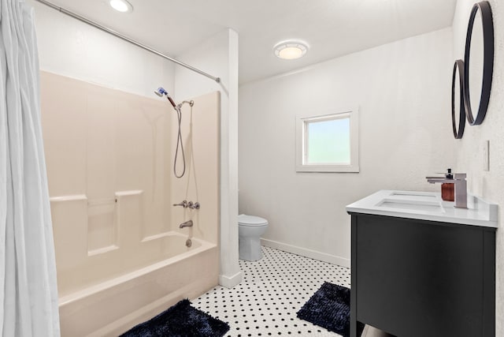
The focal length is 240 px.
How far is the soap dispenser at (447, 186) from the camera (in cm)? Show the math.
Edges: (447, 168), (447, 201)
Actual size ≈ 21.3 cm
Apparent size = 201 − 168 = 33 px
Depth = focal length × actual size / apparent size = 240 × 21.3 / 33 = 154.9 cm
